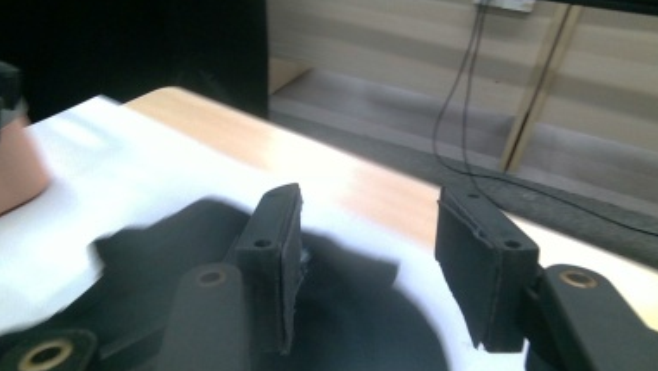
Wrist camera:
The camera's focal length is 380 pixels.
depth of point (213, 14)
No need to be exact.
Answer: ~123 centimeters
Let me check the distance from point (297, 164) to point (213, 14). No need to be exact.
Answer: ~103 centimeters
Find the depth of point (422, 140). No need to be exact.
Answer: ~161 centimeters
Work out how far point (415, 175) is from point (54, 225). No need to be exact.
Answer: ~125 centimeters
